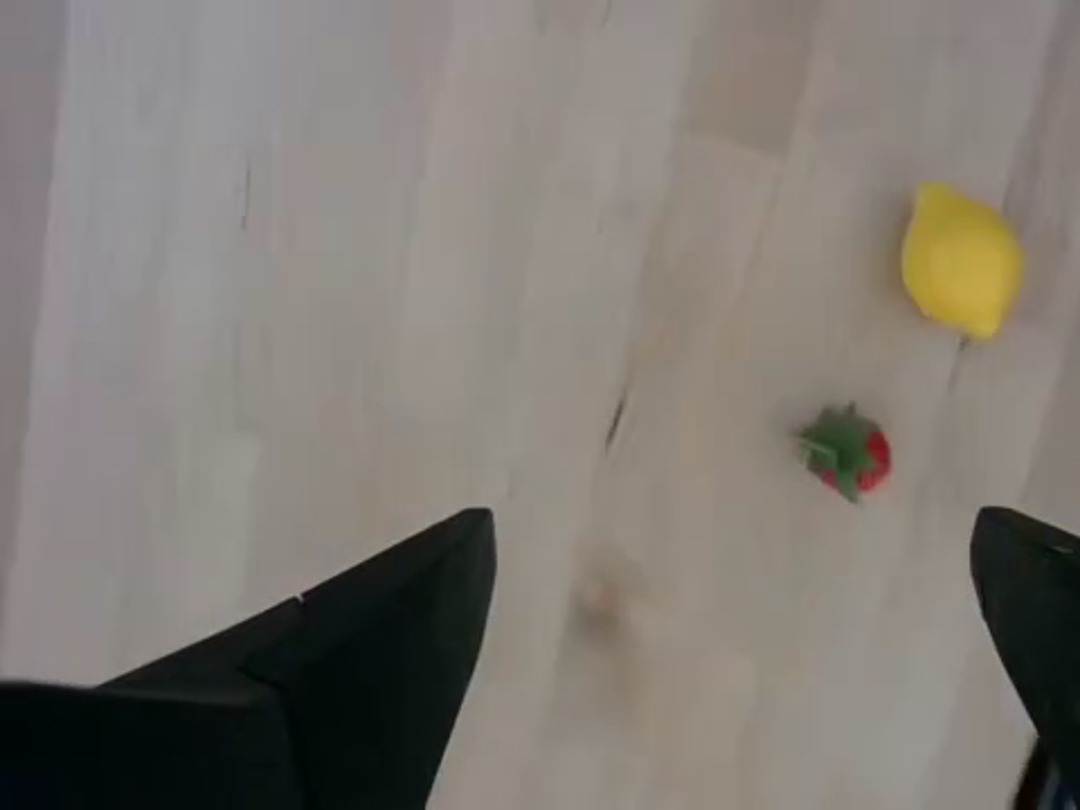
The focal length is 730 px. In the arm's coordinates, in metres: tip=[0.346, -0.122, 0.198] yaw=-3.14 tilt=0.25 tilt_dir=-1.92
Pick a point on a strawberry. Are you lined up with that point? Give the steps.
Strawberry: pixel (844, 453)
Going straight down, the gripper lands at: (631, 400)
Offset right in the image ≈ 0.090 m
Offset up in the image ≈ -0.022 m
Image right, in the arm's axes = (cos(yaw), sin(yaw)) = (cos(-3.14), sin(-3.14)) = (-1.000, -0.002)
Image up, in the arm's axes = (-sin(yaw), cos(yaw)) = (0.002, -1.000)
Move = offset right * image right + offset up * image up = 0.090 * (-1.000, -0.002) + (-0.022) * (0.002, -1.000) = (-0.090, 0.022) m
New position = tip + move = (0.346, -0.122) + (-0.090, 0.022) = (0.256, -0.100) m
Length of the move = sqrt((-0.090)^2 + 0.022^2) = 0.093 m
Lined up (within 0.02 m)? 0.093 >= 0.02, so no
